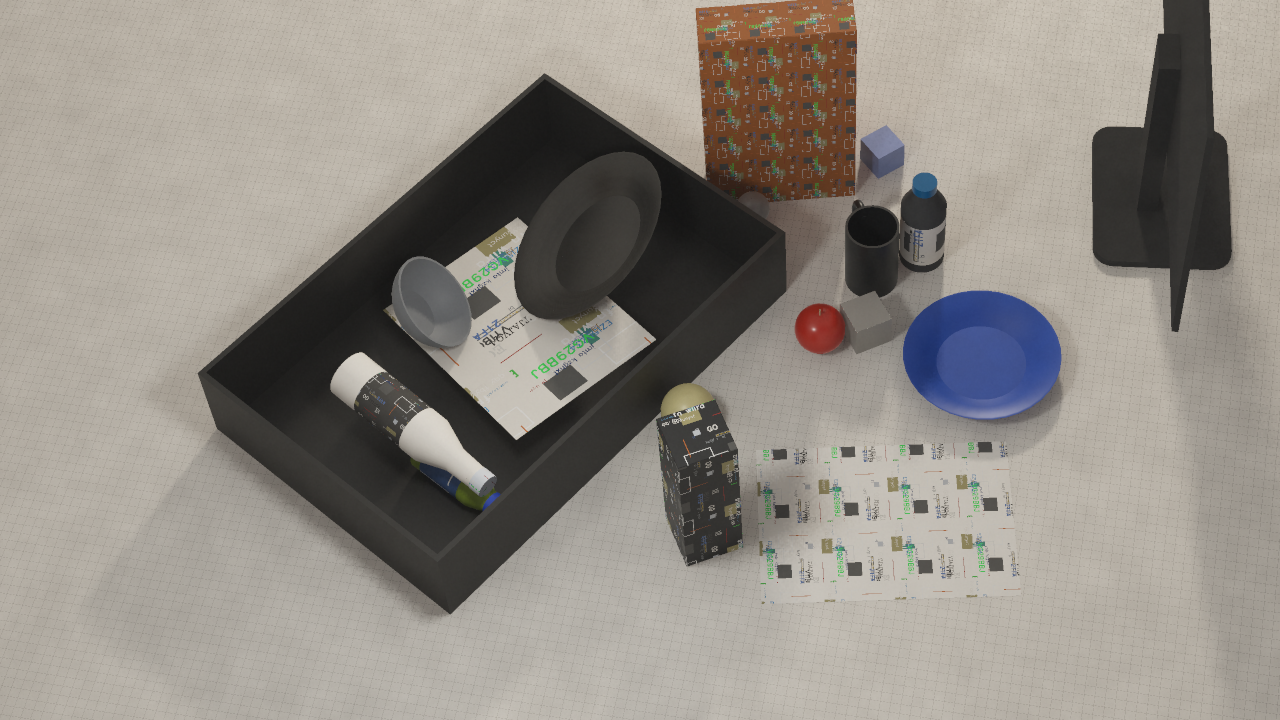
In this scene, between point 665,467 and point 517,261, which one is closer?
point 665,467

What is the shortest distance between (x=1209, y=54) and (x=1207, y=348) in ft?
1.557

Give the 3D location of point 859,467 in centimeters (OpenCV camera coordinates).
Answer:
(26.0, 12.7, 311.5)

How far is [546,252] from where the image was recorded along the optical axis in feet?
10.697

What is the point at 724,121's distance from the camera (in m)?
3.214

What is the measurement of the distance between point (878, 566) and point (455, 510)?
19.81 inches

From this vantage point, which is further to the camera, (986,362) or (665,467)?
(986,362)

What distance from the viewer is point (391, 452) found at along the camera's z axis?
316.4 cm

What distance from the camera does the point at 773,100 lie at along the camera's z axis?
10.453 ft

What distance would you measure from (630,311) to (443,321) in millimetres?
233

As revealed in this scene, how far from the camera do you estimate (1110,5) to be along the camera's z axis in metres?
3.504

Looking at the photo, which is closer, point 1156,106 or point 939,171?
point 1156,106

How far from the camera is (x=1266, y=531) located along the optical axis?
3.033 meters

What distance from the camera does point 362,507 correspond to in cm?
299.8

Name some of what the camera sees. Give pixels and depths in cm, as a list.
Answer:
- plate (982,355): 319.1 cm

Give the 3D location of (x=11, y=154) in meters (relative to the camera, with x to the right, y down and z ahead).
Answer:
(-0.830, -0.271, 3.471)

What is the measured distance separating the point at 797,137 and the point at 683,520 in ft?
1.817

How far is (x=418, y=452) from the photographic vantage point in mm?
3063
